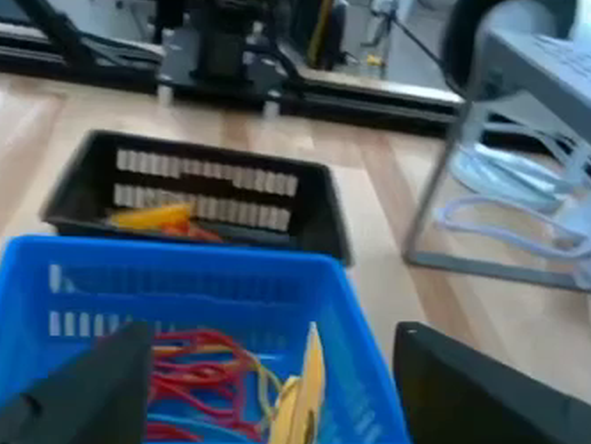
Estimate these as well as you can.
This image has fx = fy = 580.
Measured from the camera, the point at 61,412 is 66 millimetres away.
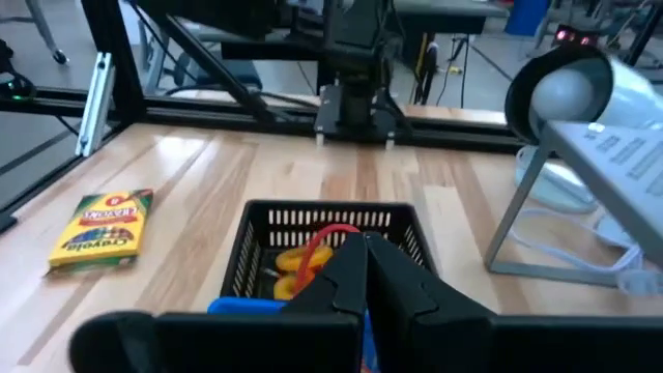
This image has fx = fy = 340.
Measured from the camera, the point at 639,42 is 3712 millimetres away.
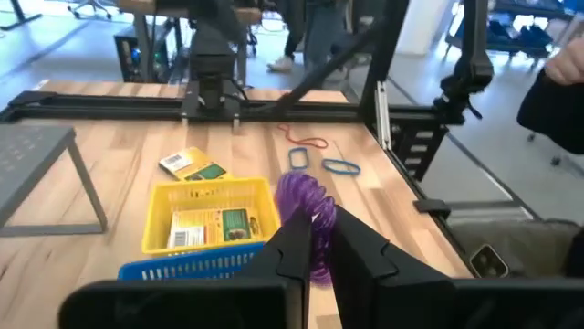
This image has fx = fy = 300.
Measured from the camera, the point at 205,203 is 419 millimetres away.
